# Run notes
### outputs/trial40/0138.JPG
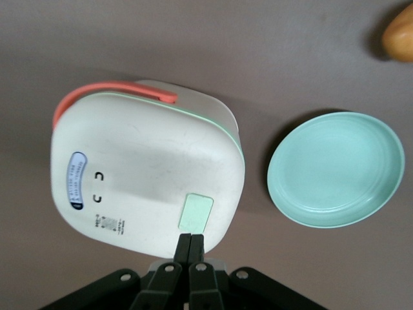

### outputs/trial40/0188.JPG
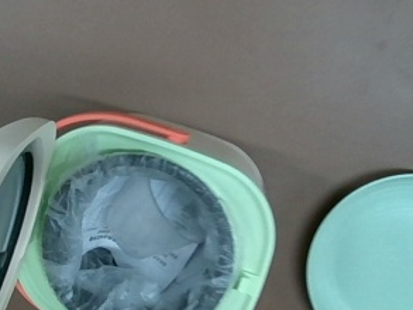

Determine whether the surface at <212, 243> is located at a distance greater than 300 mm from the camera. yep
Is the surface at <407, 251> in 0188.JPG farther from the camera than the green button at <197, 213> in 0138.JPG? yep
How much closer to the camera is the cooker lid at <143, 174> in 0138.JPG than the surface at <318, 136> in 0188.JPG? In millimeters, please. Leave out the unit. 326
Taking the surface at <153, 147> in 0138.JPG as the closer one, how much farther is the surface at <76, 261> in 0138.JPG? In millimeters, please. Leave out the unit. 324
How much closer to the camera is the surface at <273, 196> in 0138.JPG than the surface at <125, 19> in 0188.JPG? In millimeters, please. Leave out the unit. 136
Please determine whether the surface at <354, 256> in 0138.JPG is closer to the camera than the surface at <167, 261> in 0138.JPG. nope
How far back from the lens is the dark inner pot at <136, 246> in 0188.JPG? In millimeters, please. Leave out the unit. 382
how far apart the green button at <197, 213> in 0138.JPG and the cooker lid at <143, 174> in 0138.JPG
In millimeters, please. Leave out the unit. 61
